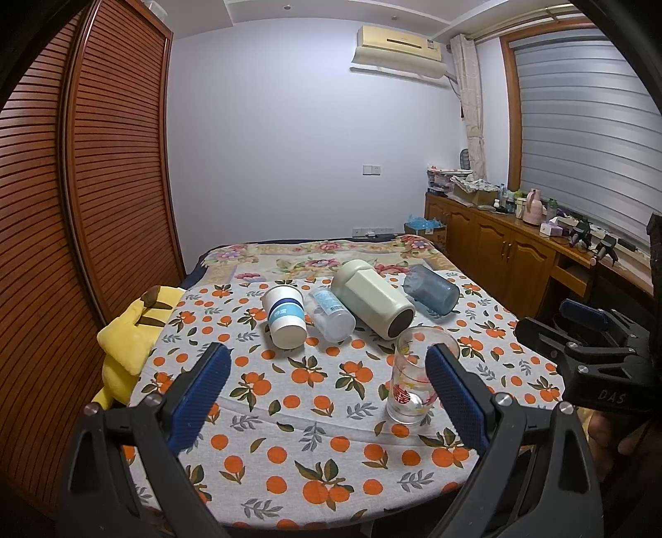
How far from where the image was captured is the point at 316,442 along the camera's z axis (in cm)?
22.9

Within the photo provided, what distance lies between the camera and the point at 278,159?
2.009 meters

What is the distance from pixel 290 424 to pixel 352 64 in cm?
254.3

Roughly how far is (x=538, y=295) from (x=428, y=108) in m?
1.973

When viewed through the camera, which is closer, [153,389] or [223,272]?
[153,389]

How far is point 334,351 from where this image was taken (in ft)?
1.198

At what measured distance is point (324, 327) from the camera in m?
0.361

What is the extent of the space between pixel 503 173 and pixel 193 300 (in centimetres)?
235.3

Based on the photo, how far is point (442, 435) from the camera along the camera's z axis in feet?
0.743

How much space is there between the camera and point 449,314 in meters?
0.447

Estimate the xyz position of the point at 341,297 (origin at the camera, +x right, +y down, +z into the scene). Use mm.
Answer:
(21, 38, 426)

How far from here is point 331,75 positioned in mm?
1733

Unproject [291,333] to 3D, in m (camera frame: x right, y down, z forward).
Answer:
(-0.053, 0.082, 0.349)

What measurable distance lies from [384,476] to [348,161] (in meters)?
2.287

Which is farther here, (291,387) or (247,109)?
(247,109)

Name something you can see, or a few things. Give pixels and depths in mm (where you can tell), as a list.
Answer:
- flowery blanket (323,257): 1387 mm
- yellow soft toy (128,339): 436 mm
- brown wardrobe (83,186)

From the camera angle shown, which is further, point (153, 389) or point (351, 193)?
point (351, 193)

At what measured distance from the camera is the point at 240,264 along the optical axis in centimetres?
125.4
